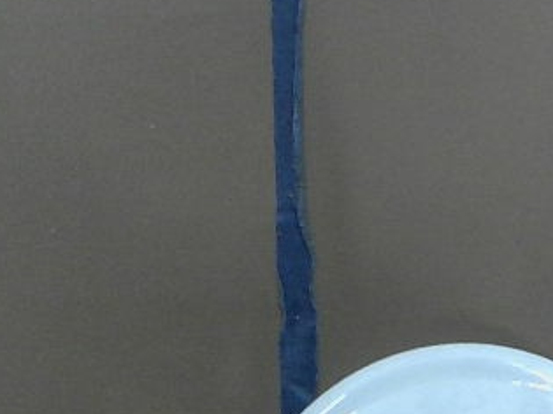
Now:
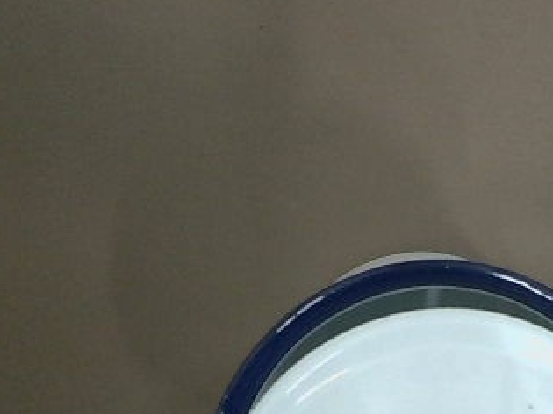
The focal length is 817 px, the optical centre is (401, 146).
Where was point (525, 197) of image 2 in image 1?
out of view
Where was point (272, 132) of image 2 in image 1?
out of view
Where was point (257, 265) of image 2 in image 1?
out of view
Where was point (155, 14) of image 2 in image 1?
out of view
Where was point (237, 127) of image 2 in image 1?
out of view
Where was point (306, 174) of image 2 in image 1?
out of view
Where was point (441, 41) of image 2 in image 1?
out of view
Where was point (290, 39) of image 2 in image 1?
out of view
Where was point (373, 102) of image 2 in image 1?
out of view
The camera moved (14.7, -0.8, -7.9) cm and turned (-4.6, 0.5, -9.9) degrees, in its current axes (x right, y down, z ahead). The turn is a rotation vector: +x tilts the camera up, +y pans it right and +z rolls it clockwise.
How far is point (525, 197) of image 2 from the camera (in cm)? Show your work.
Same point in image 1: out of view, so can't triangulate
Depth by eye: about 29.4 cm
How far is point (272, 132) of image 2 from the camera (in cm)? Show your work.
Same point in image 1: out of view, so can't triangulate
Depth by eye: about 29.3 cm
